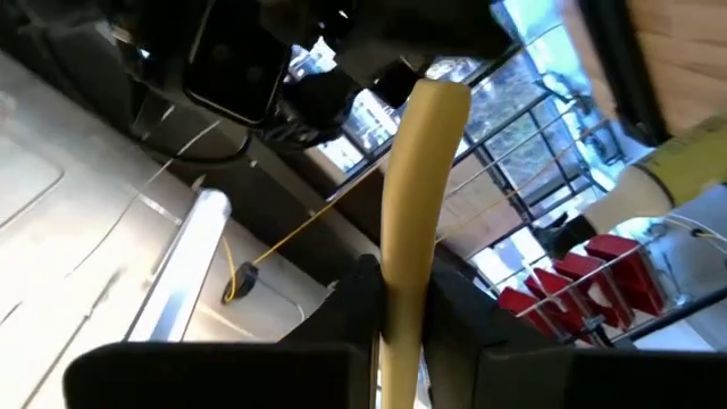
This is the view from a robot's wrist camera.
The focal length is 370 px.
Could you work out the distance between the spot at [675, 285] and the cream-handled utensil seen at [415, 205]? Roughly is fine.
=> about 4.7 meters
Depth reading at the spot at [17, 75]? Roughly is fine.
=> about 3.2 meters
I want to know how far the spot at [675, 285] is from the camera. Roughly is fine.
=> about 3.6 meters
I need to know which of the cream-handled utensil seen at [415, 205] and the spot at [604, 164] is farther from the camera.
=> the spot at [604, 164]
